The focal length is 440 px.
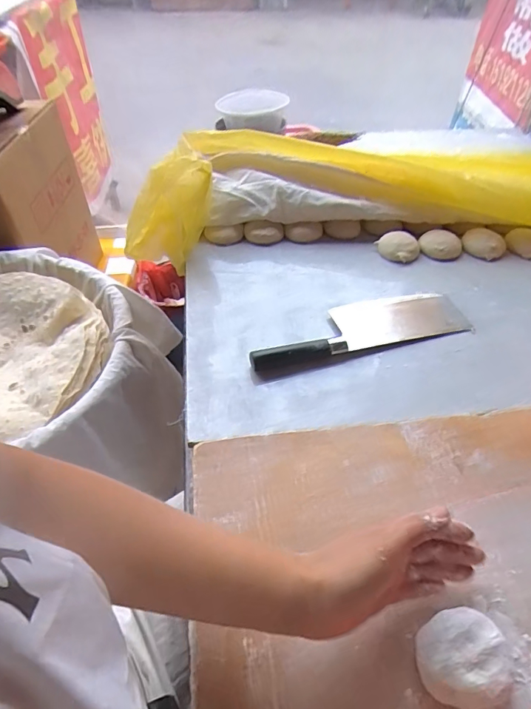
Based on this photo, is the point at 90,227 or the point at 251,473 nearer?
the point at 251,473

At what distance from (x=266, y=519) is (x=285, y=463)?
0.190ft

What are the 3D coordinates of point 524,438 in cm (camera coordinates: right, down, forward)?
(26.6, 8.6, 45.3)

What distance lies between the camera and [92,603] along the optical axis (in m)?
0.23

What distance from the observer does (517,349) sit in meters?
0.55

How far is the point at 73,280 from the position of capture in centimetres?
76.2

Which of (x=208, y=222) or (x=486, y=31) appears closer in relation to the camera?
(x=208, y=222)

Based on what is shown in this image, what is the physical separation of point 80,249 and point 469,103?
1289 millimetres

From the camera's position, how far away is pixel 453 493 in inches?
16.18

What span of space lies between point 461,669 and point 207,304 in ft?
1.50

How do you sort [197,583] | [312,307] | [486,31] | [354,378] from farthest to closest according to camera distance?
[486,31]
[312,307]
[354,378]
[197,583]

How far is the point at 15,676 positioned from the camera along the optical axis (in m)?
0.17

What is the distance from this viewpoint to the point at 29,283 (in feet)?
2.35

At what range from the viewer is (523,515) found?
39.6cm

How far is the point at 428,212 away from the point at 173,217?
39.7cm

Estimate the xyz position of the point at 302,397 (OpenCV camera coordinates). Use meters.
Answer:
(0.042, 0.048, 0.494)

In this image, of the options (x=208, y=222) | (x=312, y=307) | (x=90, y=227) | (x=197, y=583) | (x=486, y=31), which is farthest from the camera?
(x=486, y=31)

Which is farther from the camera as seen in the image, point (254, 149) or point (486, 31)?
point (486, 31)

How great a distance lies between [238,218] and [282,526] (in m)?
0.47

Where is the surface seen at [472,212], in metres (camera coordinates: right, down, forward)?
(0.324, -0.223, 0.693)

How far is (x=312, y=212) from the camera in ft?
2.26

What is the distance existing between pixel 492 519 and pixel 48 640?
0.36 metres

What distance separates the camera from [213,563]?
0.28 meters
